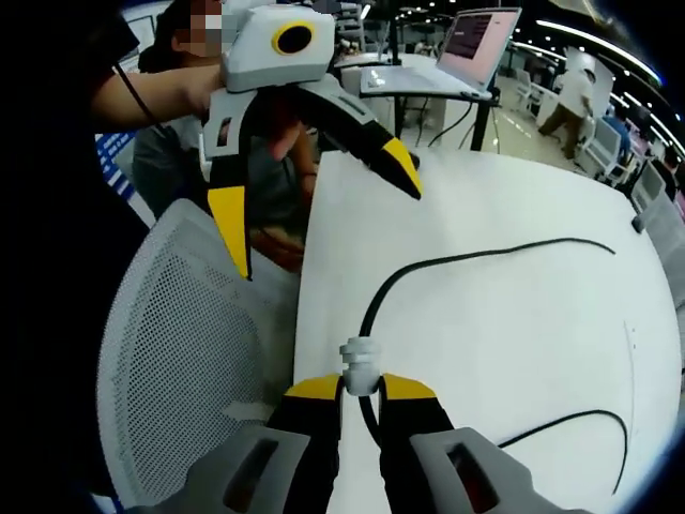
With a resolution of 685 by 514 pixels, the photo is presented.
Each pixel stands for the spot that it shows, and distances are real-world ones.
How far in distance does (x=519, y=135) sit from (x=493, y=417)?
339.2 cm

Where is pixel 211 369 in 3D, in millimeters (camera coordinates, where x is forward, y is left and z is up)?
(192, 153, -113)

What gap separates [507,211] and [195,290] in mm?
471

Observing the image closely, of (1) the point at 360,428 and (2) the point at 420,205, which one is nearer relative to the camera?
(1) the point at 360,428

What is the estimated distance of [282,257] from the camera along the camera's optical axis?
0.608 meters

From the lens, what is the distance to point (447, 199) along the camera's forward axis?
34.2 centimetres

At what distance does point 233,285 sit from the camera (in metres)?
0.236

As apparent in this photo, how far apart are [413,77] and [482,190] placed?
0.295 metres

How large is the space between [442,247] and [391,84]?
1.127 ft

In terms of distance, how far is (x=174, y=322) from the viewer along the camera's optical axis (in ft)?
0.558

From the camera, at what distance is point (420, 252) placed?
291 mm

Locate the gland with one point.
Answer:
(361, 365)

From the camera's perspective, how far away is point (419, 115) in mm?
1832

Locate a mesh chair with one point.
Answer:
(187, 354)

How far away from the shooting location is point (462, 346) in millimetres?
220

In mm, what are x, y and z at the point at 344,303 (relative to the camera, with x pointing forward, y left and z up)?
(262, 10, -44)

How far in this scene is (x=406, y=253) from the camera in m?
0.292

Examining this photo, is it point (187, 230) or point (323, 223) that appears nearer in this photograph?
point (187, 230)

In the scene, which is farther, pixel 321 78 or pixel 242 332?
pixel 242 332
